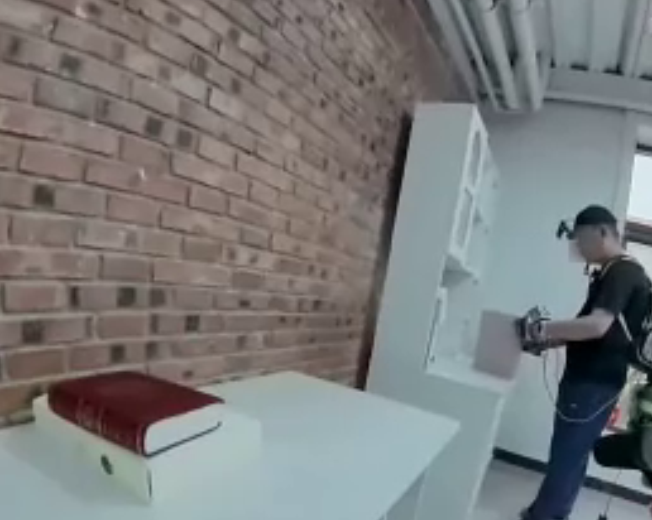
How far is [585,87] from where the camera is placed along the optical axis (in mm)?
2348

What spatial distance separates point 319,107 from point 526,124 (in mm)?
2021

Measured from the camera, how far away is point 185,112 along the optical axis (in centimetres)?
85.2

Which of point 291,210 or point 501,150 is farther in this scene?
point 501,150

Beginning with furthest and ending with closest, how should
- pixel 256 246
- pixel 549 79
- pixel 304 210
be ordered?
pixel 549 79 > pixel 304 210 > pixel 256 246

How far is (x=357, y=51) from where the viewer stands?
1.37 m

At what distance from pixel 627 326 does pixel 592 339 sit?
16.0 centimetres

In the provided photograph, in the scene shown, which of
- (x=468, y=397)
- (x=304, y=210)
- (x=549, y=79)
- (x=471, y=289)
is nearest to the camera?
(x=304, y=210)

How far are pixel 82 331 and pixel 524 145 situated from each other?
2.81 meters

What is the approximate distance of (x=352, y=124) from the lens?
1.42 metres

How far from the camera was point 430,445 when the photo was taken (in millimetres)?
737

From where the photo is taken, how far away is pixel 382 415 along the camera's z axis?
0.90 m

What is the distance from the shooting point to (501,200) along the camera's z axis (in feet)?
8.55

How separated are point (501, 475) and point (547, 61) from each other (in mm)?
2843

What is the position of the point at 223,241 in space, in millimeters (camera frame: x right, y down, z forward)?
(-251, -52, 975)

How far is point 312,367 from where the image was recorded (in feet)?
4.46

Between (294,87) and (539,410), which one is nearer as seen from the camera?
(294,87)

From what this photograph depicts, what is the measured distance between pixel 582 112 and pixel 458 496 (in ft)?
8.70

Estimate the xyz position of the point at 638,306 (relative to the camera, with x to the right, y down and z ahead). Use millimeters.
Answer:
(1232, 98, 1256)

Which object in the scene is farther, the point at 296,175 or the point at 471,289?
the point at 471,289

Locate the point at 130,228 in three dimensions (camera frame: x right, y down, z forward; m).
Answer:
(-0.389, -0.079, 0.765)

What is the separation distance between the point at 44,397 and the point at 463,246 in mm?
1638

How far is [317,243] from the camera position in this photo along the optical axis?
51.79 inches
